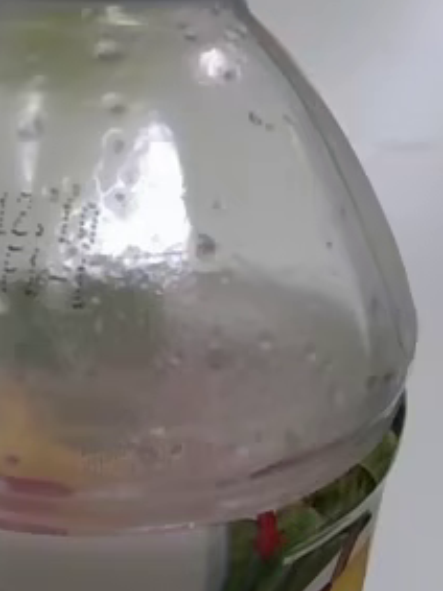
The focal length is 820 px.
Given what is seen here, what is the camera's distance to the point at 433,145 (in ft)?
1.728

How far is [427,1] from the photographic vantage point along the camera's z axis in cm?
58.6

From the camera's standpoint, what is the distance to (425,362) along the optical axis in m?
0.449

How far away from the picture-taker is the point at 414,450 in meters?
0.421

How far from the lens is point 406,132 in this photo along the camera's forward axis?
20.72 inches

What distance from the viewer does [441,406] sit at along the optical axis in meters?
0.438

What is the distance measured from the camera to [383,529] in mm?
396

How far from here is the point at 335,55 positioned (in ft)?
1.783
